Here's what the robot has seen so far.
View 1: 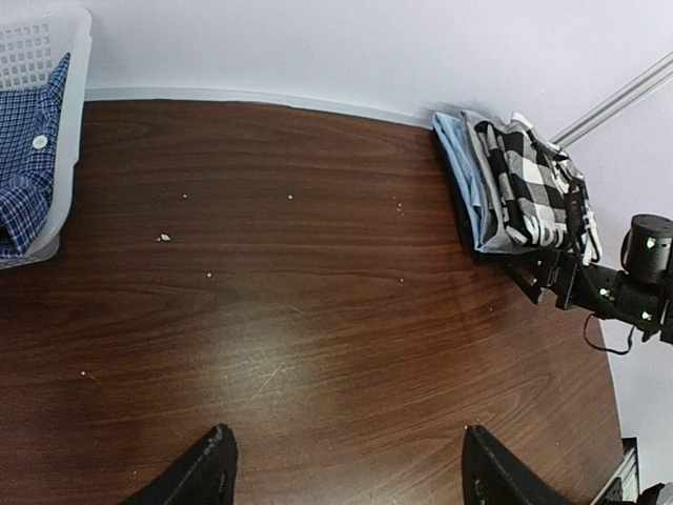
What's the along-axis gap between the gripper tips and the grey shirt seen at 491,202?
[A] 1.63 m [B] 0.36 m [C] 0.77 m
[B]

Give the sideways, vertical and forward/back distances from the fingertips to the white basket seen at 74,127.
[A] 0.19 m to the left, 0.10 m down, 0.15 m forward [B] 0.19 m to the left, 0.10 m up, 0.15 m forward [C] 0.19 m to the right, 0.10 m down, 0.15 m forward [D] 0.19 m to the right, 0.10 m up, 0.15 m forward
[B]

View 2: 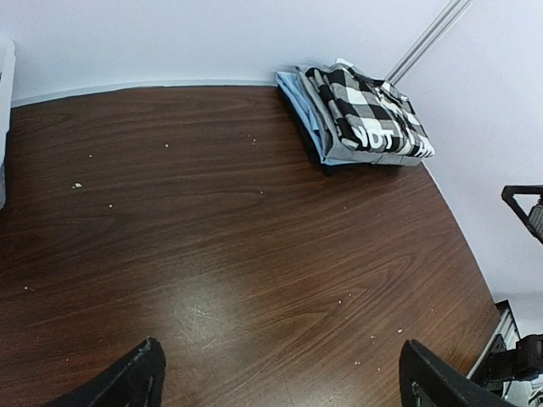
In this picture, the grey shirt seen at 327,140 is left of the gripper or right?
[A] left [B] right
[B]

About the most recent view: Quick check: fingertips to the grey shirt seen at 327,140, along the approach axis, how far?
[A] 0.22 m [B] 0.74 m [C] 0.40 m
[C]

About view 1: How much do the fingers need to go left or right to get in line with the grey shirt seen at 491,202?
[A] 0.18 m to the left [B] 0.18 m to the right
[B]

